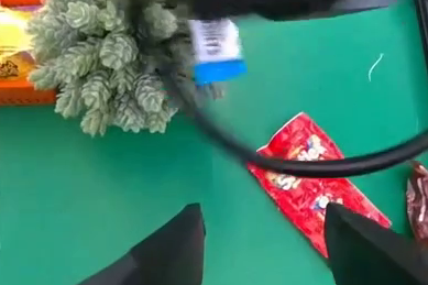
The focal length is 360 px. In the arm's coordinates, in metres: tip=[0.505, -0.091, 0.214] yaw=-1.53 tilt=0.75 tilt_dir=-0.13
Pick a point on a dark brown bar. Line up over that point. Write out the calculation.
Dark brown bar: at (424, 203)
Going straight down, the gripper lands at: (203, 274)
Error right in the picture: about 0.204 m
Error up in the picture: about 0.065 m
Picture right, in the arm's axes = (cos(yaw), sin(yaw)) = (cos(-1.53), sin(-1.53)) = (0.041, -0.999)
Picture up, in the arm's axes = (-sin(yaw), cos(yaw)) = (0.999, 0.041)
Move = error right * picture right + error up * picture up = 0.204 * (0.041, -0.999) + 0.065 * (0.999, 0.041) = (0.073, -0.201) m
Goal = tip + move = (0.505, -0.091) + (0.073, -0.201) = (0.578, -0.292) m
Length of the move = sqrt(0.073^2 + (-0.201)^2) = 0.214 m
Lined up before moving (within 0.02 m)? 0.214 >= 0.02, so no
